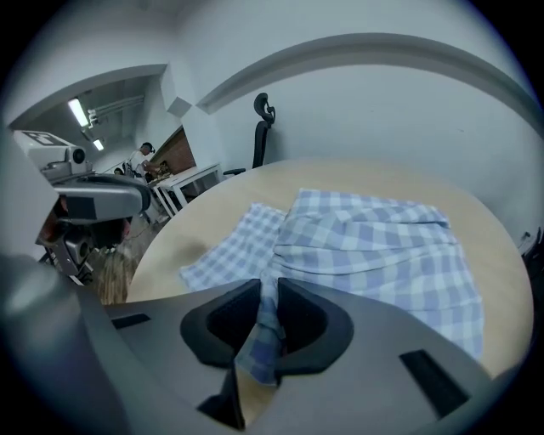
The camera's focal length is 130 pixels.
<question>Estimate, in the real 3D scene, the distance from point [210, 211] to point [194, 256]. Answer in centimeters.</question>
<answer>That's roughly 15.1 cm.</answer>
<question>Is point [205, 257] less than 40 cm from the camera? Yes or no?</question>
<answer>yes</answer>
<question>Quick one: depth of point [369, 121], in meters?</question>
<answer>It's roughly 0.613 m from the lens.</answer>
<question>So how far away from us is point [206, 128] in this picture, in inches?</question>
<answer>Depth: 50.1 in.</answer>
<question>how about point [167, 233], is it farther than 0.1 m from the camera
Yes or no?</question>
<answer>yes</answer>
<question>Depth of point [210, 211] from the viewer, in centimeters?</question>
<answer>It's about 32.4 cm away.</answer>
